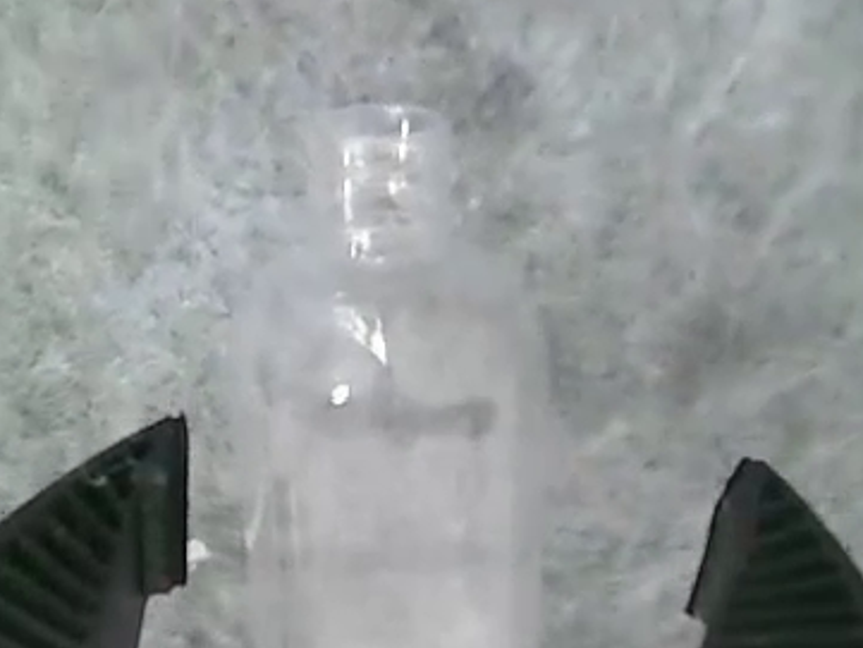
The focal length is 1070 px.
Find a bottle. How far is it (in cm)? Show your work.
Position in the image: (398, 438)
Edge pixels: (245, 481), (543, 481)
Apparent size = 543 - 245 = 298 px
True size: about 5.1 cm
Distance = focal length * true size / apparent size = 1070 * 5.1 / 298 = 18.3 cm
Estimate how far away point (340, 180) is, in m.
0.164
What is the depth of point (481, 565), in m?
0.190
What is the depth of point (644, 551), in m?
0.191
